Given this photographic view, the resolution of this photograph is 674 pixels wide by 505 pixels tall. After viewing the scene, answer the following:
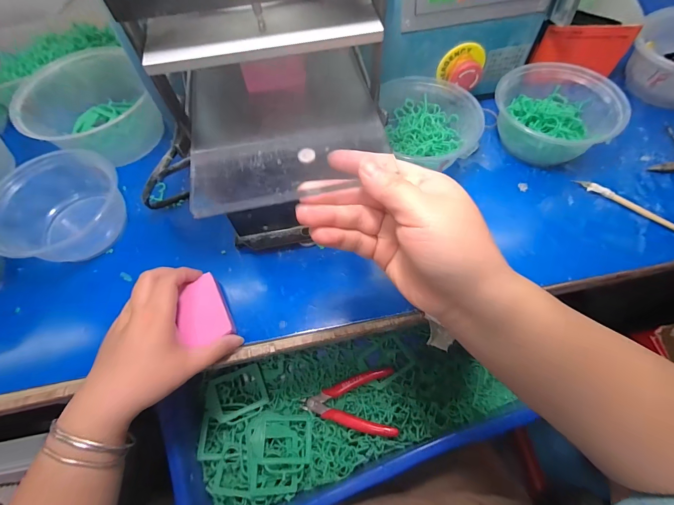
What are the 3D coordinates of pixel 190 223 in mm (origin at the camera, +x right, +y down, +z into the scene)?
(-177, -35, 403)

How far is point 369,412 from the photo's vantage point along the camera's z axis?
1.347 ft

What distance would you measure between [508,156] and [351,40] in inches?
11.96

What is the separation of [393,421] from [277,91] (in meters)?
0.375

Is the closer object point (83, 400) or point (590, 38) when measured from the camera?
point (83, 400)

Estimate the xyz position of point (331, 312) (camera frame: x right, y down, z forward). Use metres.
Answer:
(-0.005, 0.061, 0.334)

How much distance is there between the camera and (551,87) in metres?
0.419

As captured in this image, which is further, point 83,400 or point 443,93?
point 443,93

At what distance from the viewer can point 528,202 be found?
1.254 ft

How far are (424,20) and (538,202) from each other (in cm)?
23.7

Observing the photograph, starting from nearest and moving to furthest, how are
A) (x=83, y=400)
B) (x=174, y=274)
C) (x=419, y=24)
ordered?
1. (x=83, y=400)
2. (x=174, y=274)
3. (x=419, y=24)

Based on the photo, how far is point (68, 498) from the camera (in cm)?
24.7

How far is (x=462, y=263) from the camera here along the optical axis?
17.3cm

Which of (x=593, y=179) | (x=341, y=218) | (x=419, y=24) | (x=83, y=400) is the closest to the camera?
(x=341, y=218)

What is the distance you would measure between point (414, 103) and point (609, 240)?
0.267 metres

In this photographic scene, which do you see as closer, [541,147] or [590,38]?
[541,147]

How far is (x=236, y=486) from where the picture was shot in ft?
1.249

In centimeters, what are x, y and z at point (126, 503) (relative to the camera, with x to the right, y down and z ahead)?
(-25.0, 29.8, 39.6)

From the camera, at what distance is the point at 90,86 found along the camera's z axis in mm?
466

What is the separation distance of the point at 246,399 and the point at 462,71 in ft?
1.565

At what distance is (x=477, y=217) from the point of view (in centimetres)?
19.3

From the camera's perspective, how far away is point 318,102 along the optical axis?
0.833 ft

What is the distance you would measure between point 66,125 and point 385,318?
19.57 inches
